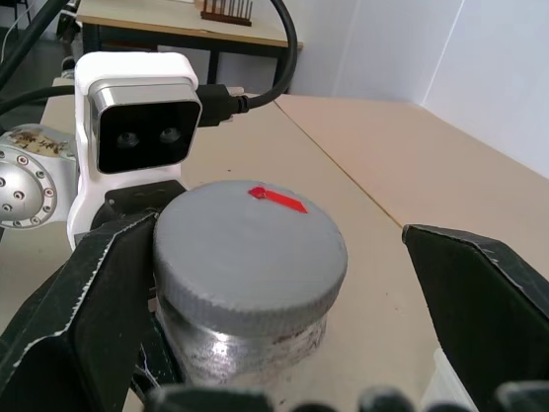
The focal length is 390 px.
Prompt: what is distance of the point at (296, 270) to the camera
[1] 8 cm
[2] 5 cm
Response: 1

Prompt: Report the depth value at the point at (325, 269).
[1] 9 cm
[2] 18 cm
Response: 1

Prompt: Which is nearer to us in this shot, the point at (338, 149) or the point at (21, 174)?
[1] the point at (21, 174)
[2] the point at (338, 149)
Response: 1

